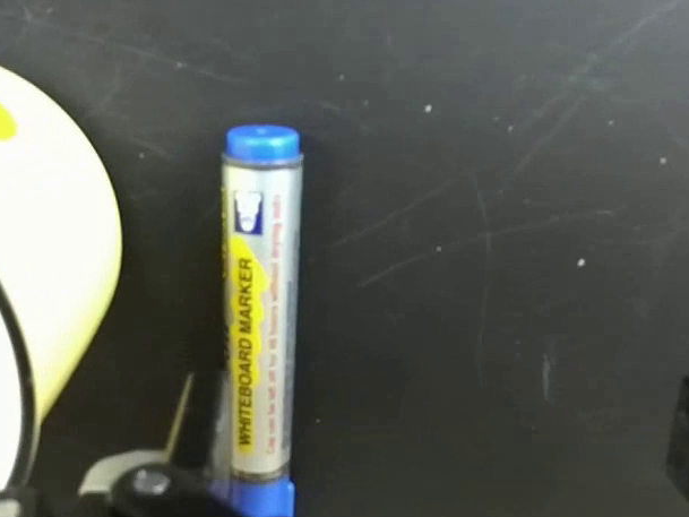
How much distance separates the camera from the marker @ (263, 319)? [mm]
=> 201 mm
In this picture, how far from the camera is the spot at (639, 196)? [mm]
=> 210 mm
What is the depth value of the spot at (362, 71)? [mm]
=> 200 mm
Find the depth of the spot at (290, 128). [mm]
=> 197 mm
